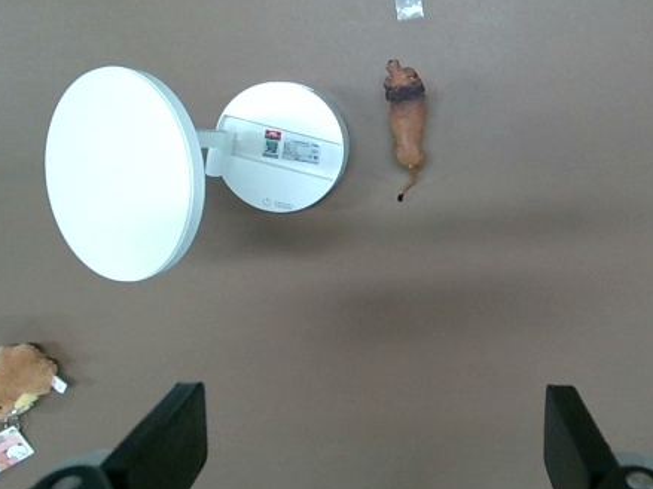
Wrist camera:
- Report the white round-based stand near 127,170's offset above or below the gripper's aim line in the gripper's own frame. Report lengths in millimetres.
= 55 up
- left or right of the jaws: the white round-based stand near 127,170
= left
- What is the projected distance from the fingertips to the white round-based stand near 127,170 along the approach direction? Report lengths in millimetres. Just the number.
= 147
